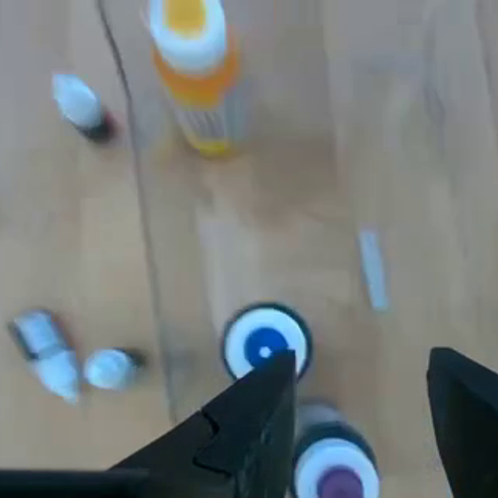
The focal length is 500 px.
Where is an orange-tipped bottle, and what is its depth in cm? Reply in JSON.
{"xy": [197, 56], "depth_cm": 18.4}
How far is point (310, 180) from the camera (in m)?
0.279
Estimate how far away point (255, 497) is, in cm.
7.0
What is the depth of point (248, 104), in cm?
28.2
